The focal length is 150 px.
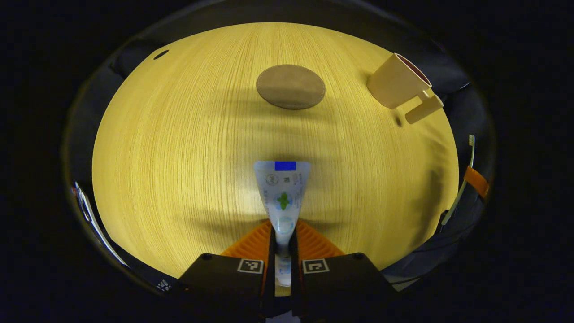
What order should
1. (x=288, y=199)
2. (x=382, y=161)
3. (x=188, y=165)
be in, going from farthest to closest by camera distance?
(x=382, y=161) → (x=188, y=165) → (x=288, y=199)

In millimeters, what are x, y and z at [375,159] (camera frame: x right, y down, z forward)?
(130, -7, 179)

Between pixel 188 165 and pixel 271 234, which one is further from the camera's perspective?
pixel 188 165

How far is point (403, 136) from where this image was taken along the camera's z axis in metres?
0.196

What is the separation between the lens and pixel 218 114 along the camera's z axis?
0.517ft

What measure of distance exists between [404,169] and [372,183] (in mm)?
89

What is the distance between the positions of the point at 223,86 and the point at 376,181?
0.272 metres

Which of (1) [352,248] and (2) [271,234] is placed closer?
(2) [271,234]

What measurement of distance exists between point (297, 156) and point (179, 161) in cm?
15.2

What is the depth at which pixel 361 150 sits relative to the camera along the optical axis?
0.579ft

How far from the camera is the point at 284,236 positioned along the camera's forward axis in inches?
4.19

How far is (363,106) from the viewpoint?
0.189 metres

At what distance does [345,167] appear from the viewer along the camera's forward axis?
170 millimetres

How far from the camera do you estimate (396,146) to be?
18.9 centimetres

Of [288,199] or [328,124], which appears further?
[328,124]

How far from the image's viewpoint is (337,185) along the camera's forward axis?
6.53 inches

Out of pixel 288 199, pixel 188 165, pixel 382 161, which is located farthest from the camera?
pixel 382 161

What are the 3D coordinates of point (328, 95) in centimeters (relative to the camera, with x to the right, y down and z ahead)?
(6.2, -11.4, 18.2)

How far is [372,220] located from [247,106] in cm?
25.3

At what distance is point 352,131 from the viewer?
178 millimetres

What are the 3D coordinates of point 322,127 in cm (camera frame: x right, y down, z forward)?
(4.6, -5.2, 17.3)

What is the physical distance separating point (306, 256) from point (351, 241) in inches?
4.87

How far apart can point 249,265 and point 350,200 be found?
14.8cm
